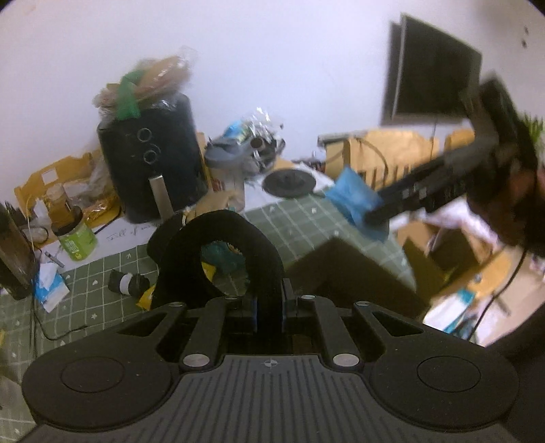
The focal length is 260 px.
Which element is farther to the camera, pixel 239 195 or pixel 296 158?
pixel 296 158

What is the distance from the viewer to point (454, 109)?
113.8cm

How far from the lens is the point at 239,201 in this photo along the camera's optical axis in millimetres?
598

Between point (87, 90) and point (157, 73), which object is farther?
point (87, 90)

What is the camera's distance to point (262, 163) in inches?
27.23

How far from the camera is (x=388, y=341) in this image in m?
0.062

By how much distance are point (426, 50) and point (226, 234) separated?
1.363 m

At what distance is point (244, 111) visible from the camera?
87.7cm

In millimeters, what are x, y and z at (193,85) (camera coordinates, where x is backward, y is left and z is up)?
(-745, 264, 482)

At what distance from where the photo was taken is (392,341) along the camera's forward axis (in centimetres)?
6.2

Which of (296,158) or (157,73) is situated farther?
(296,158)

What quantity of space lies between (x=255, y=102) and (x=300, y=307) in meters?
0.921

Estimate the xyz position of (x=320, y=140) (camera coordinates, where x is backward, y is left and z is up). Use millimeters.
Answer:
(-1076, -225, 385)

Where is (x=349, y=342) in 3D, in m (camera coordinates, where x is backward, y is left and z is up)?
(-0.064, -0.022, -0.033)

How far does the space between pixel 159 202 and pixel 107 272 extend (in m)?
0.204

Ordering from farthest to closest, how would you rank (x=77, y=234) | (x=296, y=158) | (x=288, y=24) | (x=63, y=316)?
(x=296, y=158), (x=288, y=24), (x=77, y=234), (x=63, y=316)

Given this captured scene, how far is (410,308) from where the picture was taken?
25.9cm

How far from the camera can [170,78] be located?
0.415 m

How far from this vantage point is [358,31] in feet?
2.598

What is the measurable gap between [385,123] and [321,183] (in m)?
0.748

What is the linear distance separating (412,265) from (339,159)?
1.413 feet

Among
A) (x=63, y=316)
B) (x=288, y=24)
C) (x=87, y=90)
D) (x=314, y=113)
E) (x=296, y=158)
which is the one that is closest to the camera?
(x=63, y=316)

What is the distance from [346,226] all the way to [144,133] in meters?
0.496
